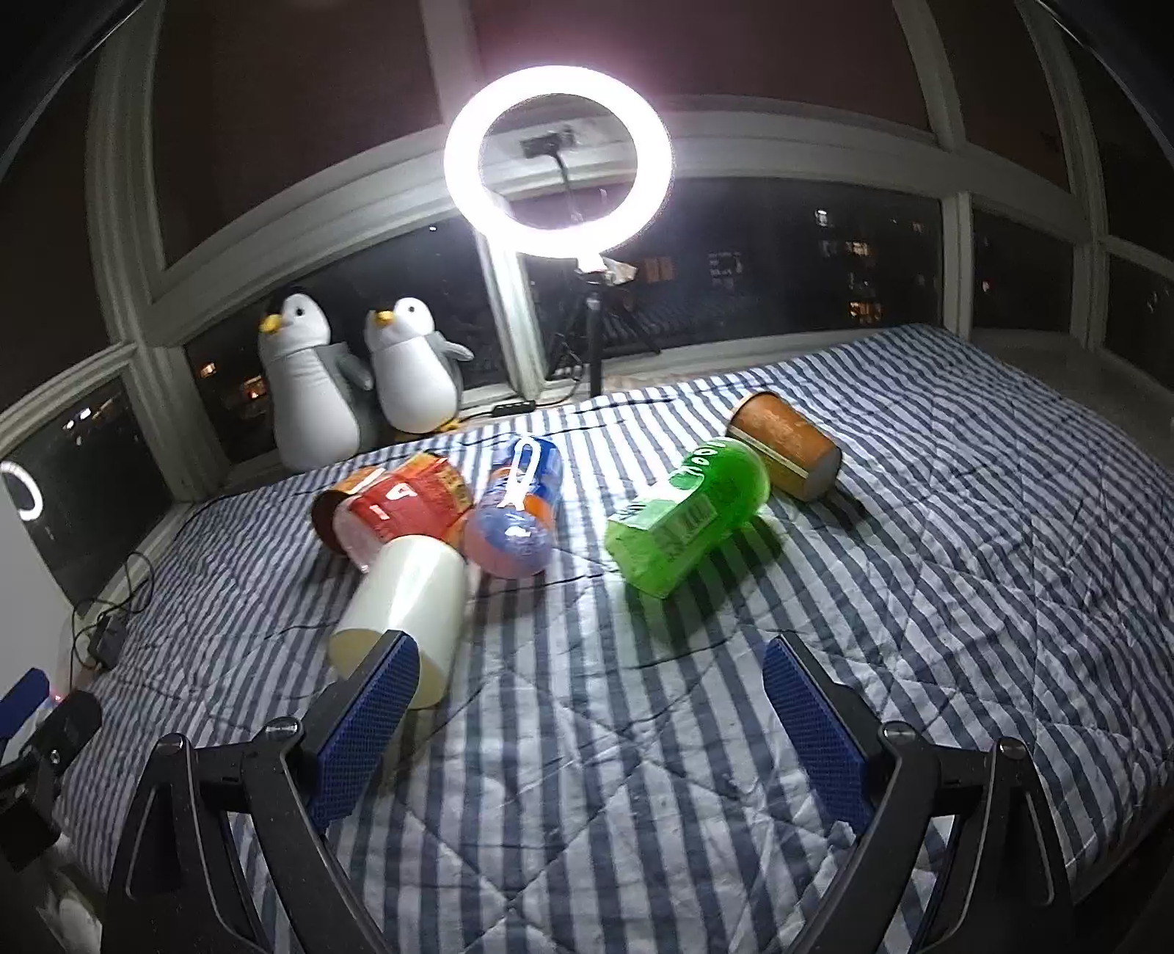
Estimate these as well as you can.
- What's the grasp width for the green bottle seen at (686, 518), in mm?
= 58
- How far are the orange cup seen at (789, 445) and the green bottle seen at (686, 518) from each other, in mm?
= 120
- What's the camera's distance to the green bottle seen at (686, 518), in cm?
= 27.7
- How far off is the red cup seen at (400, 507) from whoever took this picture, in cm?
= 32.1
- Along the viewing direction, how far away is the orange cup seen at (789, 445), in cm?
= 32.5
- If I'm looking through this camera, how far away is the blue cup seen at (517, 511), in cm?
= 31.1
